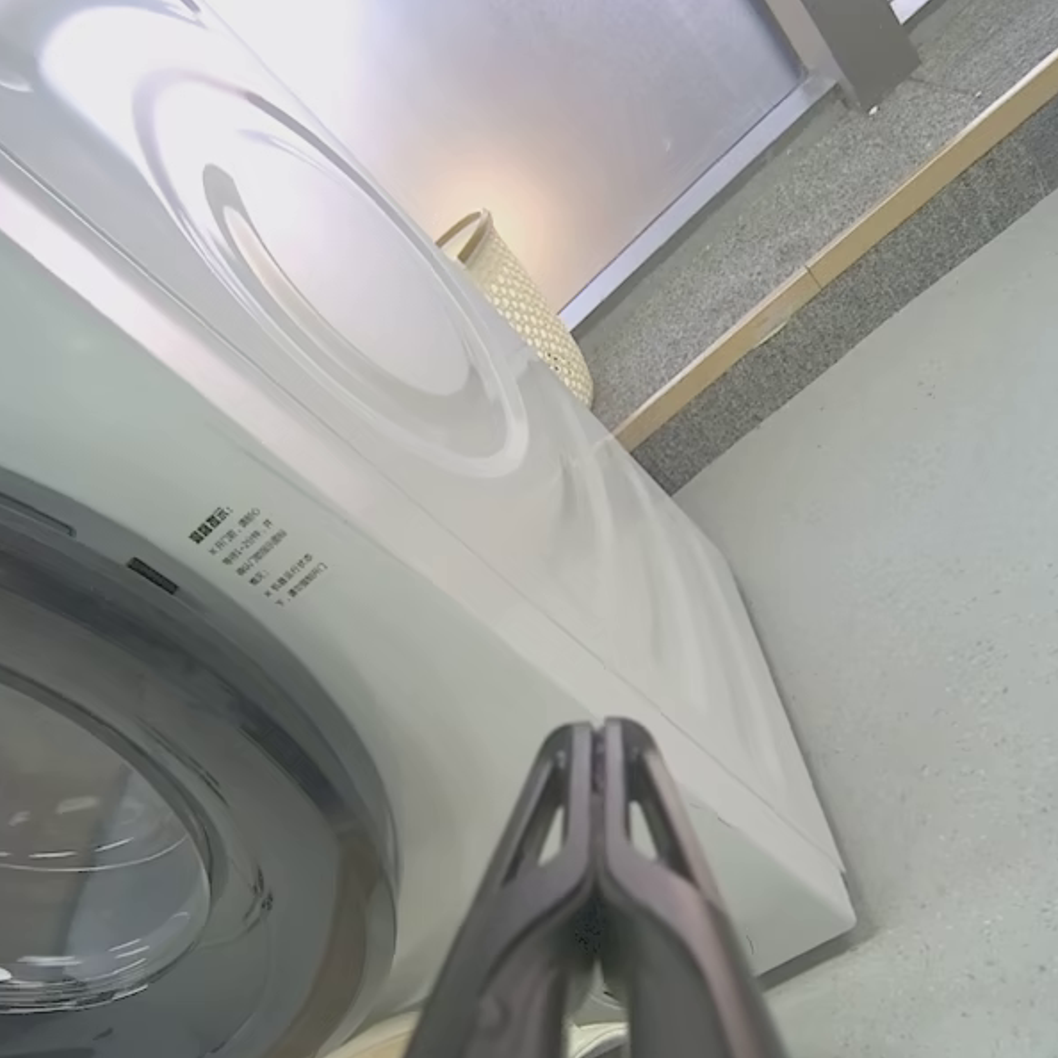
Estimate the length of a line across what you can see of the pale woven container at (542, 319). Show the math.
True size ≈ 24.2 cm
Edge pixels: (457, 221), (591, 374)
Apparent size = √((591 - 457)² + (374 - 221)²) = 203 px
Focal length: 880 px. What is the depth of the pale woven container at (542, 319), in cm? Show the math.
Distance = focal length · true size / apparent size = 880 · 24.2 / 203 = 104.9 cm
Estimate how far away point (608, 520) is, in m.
0.663
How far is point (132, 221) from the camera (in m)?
0.351
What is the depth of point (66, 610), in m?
0.335
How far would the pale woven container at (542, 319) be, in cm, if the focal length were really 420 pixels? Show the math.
Distance = focal length · true size / apparent size = 420 · 24.2 / 203 = 50.1 cm
